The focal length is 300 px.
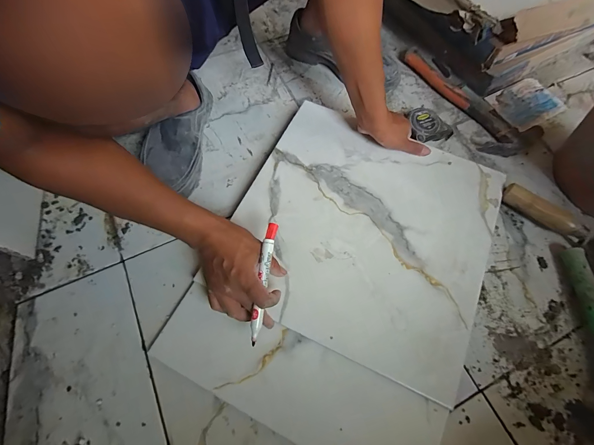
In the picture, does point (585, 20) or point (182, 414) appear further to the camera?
point (585, 20)

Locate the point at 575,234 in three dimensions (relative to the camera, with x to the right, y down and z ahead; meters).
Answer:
(0.462, 0.019, 0.482)

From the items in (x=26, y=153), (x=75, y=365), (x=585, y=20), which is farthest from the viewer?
(x=585, y=20)

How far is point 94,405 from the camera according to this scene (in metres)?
0.409

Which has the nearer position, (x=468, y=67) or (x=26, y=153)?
(x=26, y=153)

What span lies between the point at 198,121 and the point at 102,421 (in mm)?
469

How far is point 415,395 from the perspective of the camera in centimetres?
39.5

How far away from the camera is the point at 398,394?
394 mm

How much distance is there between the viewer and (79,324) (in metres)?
0.451

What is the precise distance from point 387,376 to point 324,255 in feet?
0.612

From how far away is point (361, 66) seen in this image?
1.397 feet

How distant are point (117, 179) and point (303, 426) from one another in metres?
0.382

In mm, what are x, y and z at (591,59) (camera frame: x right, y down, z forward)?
(721, -398, 708)

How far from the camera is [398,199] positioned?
1.657 ft

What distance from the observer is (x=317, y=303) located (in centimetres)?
44.3

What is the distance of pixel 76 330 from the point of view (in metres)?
0.448

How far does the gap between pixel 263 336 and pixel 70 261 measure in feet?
1.118

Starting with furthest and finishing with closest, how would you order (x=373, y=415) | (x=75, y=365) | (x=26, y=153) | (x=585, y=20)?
(x=585, y=20) > (x=75, y=365) > (x=373, y=415) > (x=26, y=153)

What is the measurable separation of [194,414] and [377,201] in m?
0.413

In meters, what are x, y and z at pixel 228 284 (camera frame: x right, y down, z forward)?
(-0.086, 0.078, 0.381)

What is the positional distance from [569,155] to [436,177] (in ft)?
0.906

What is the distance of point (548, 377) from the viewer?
1.372 feet

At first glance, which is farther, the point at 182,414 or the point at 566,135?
the point at 566,135
